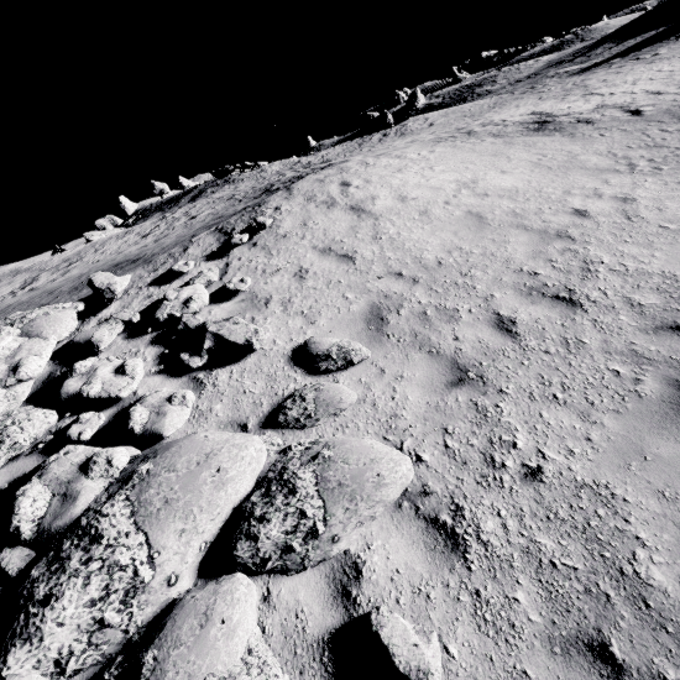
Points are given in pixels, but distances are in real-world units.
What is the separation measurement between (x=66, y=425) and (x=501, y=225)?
879 centimetres

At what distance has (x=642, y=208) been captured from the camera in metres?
7.91

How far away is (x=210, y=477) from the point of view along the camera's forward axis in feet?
14.4

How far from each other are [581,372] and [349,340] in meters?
3.20

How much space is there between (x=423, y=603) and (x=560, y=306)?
15.3ft

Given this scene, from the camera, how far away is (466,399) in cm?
503

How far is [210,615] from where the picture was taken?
3.47 m

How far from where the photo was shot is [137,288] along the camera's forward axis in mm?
8853

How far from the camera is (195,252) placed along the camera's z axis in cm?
1033

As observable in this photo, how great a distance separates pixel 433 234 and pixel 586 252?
294 cm

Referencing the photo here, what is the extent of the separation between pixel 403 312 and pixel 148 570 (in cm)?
494

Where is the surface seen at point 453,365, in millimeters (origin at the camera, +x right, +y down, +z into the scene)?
(1585, 361, 5538)

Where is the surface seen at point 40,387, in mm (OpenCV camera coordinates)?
(-5223, 836, 6866)

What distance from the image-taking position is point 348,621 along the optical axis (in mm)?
3414

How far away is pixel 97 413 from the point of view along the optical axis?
19.4 ft

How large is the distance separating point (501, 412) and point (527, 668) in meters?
2.51

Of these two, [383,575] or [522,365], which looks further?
[522,365]

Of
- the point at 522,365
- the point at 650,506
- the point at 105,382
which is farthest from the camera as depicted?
the point at 105,382

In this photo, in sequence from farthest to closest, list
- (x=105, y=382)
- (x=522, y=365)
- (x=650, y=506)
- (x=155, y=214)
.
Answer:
(x=155, y=214), (x=105, y=382), (x=522, y=365), (x=650, y=506)

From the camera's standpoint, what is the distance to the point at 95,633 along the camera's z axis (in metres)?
3.60

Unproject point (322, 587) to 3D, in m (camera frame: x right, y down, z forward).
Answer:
(-0.17, 2.34, 3.65)

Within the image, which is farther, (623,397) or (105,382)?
(105,382)
